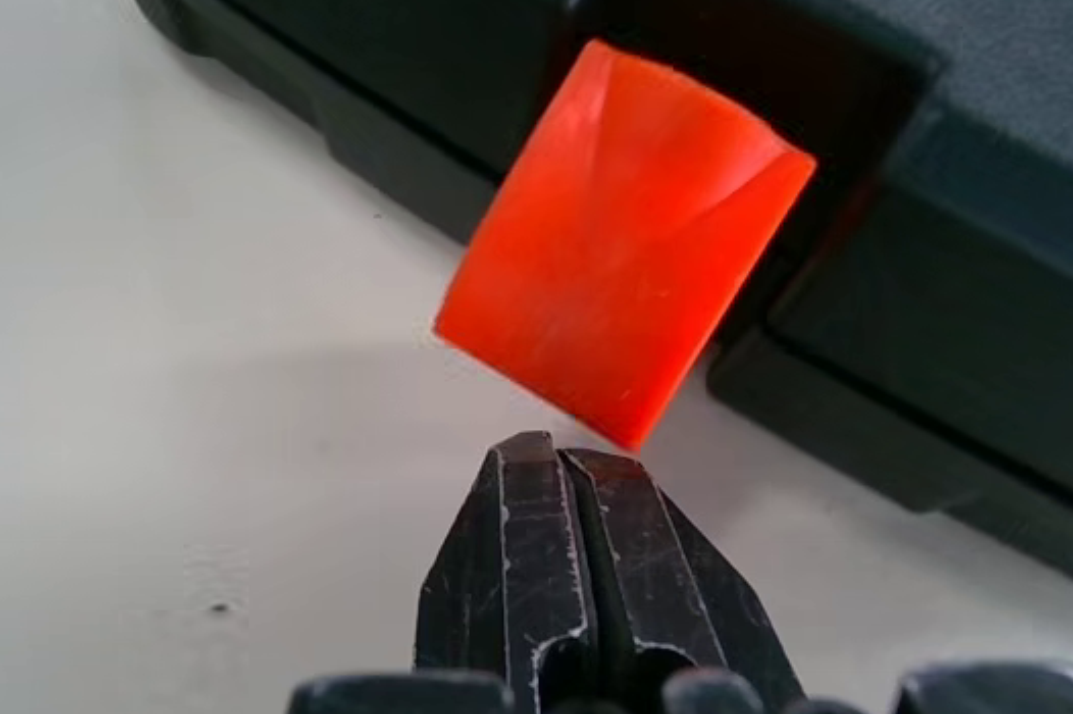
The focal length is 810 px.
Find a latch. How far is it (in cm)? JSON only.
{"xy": [623, 243], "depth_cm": 7.8}
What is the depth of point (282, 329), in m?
0.129
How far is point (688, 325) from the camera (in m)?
0.077
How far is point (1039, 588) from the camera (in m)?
0.123
